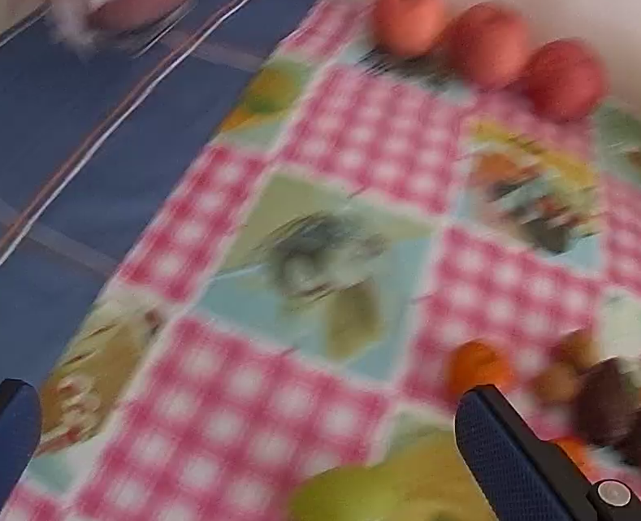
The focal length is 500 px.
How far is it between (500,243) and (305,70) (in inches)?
8.13

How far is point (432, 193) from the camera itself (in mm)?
328

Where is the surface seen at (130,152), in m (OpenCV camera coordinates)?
(-0.130, -0.075, 0.322)

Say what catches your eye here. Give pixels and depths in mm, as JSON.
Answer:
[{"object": "orange", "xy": [479, 369], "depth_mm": 238}, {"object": "green fruit", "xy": [342, 506], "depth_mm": 187}]

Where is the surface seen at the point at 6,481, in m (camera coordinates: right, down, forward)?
(-0.059, 0.045, 0.077)

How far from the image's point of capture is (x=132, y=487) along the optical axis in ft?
0.68

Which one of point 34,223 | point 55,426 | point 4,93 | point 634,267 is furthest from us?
point 4,93

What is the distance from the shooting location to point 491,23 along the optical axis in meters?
0.37

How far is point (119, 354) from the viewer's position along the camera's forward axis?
0.24m

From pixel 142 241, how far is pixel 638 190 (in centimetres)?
39.9

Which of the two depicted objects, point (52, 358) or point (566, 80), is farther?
point (566, 80)

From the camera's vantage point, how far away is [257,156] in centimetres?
33.0

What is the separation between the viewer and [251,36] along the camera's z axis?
413mm

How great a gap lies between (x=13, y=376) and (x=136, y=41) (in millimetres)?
304

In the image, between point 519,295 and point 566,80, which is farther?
point 566,80

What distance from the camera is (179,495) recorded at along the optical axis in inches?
8.26

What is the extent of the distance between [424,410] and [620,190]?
0.864 ft

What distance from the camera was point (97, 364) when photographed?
0.24 m
